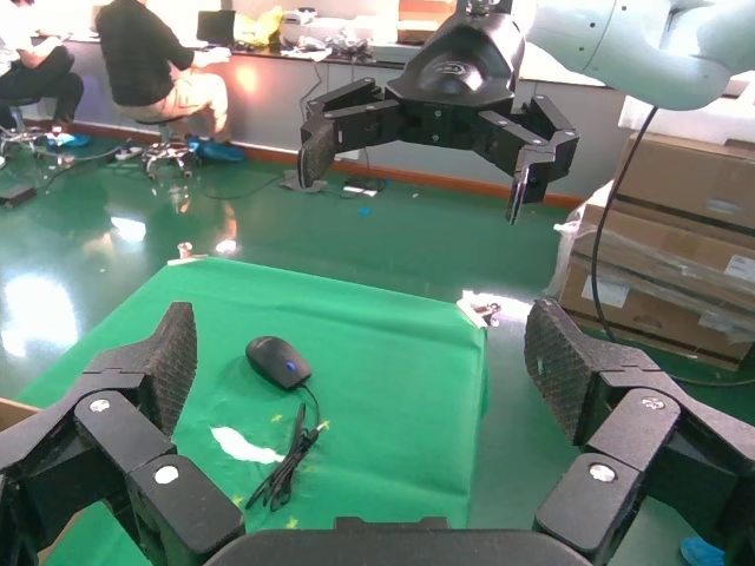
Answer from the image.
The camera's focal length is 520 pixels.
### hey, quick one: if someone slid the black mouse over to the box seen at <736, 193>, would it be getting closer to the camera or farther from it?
farther

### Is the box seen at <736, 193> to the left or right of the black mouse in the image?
right

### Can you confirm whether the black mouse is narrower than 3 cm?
no

